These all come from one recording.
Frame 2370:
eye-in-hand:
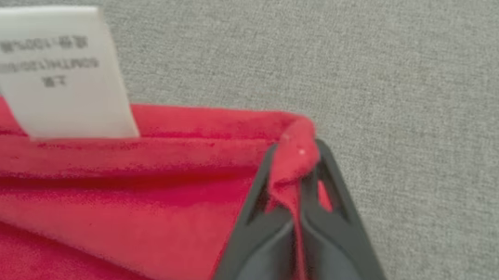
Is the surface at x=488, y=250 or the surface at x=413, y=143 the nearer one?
the surface at x=488, y=250
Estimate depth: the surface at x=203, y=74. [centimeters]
around 21.8cm
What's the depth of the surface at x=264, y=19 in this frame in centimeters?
around 24.4cm
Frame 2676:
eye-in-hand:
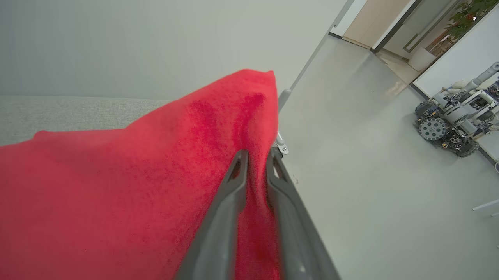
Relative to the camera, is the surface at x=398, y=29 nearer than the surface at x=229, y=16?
no
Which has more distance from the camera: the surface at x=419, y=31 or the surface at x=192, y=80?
the surface at x=419, y=31
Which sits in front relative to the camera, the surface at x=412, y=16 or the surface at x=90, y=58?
the surface at x=90, y=58
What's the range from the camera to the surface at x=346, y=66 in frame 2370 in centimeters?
around 21.7cm
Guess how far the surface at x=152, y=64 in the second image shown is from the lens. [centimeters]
around 51.3cm
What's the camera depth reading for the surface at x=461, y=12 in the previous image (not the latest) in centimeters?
around 24.2cm
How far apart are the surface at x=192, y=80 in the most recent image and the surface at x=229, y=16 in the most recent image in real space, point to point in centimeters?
around 21.1cm
